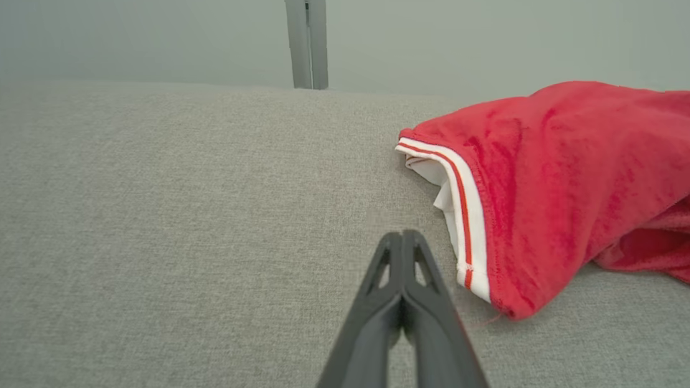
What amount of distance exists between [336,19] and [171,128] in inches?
17.73

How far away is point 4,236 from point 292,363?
0.207m

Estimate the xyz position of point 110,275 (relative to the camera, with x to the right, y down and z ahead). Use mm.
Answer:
(-131, 46, 211)

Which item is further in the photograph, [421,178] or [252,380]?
[421,178]

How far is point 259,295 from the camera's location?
0.648 ft

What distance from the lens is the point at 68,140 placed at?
319 mm

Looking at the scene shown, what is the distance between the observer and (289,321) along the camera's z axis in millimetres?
186

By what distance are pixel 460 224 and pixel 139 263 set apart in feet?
0.619

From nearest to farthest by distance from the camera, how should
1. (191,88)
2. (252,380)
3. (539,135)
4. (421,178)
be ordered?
(252,380), (539,135), (421,178), (191,88)

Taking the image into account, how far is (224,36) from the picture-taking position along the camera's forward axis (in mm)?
689

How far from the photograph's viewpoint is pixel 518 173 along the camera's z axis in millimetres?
207

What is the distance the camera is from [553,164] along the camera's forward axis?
0.201 m

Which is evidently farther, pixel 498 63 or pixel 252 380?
pixel 498 63

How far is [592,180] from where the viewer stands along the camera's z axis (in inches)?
7.23

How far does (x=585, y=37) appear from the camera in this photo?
2.186ft

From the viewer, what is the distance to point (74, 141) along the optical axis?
0.317 m

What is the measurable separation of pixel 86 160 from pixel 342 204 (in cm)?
20.6

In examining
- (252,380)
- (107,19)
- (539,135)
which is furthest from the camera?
(107,19)

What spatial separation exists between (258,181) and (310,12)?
50.7cm

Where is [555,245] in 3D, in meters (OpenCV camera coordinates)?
(0.115, 0.028, 0.179)

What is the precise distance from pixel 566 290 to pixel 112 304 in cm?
25.7

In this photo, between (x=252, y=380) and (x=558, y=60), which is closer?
(x=252, y=380)

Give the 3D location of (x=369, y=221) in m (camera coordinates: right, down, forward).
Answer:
(0.017, 0.019, 0.237)
